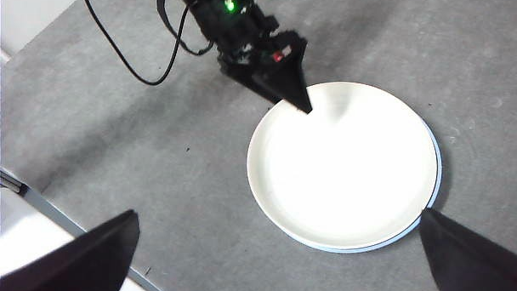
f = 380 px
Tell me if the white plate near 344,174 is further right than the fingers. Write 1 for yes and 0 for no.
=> 1
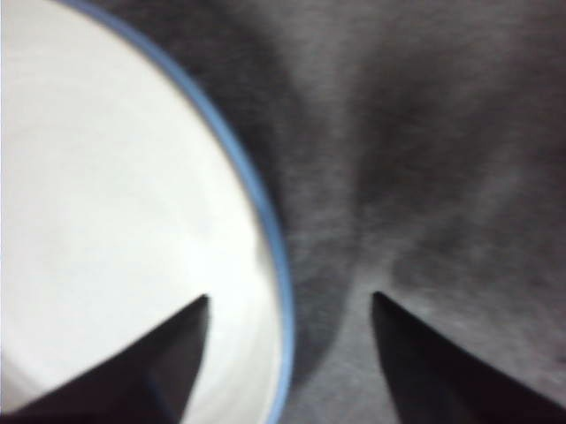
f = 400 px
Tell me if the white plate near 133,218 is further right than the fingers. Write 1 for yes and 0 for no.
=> 0
